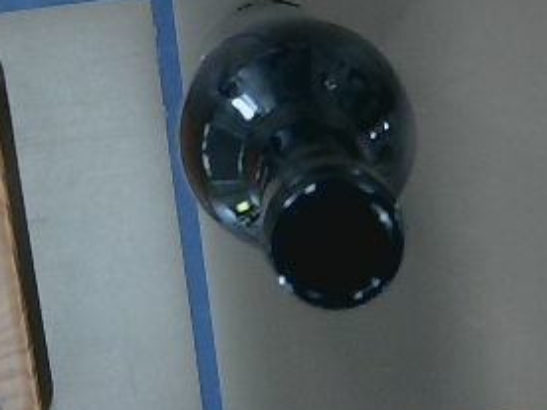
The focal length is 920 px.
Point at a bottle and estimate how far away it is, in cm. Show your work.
Location: (333, 107)
Opposite edges: (231, 231), (390, 68)
Size in pixels = sqrt((390 - 231)^2 + (231 - 68)^2) = 228 px
Actual size: about 6.9 cm
Depth = focal length * actual size / size in pixels = 920 * 6.9 / 228 = 27.8 cm
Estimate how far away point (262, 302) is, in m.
0.446
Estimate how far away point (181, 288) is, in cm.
44.5
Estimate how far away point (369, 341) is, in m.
0.449
